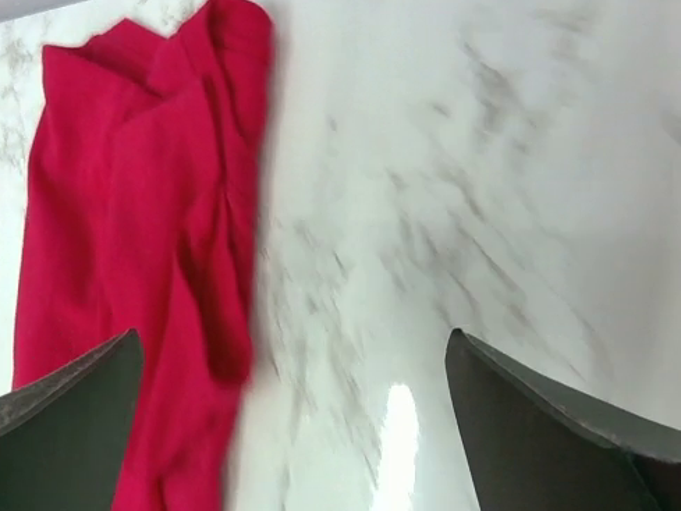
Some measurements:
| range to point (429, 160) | 8.8 inches |
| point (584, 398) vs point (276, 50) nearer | Point (584, 398) |
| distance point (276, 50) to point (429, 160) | 3.9 inches |
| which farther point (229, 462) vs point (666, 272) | Point (229, 462) |
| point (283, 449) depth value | 9.3 inches |
